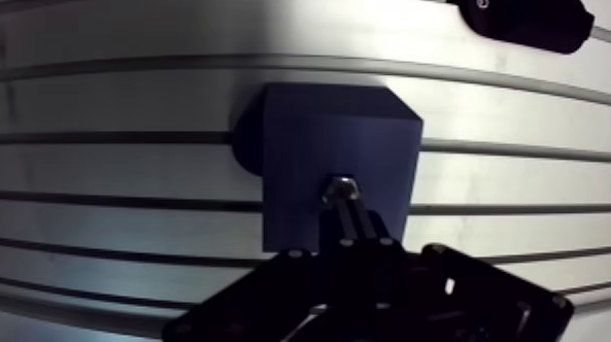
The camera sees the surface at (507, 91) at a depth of 244 millimeters.
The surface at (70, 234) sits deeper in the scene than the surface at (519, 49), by 43 millimeters.
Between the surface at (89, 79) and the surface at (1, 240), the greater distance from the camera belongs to the surface at (1, 240).
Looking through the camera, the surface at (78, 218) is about 270 millimeters away.
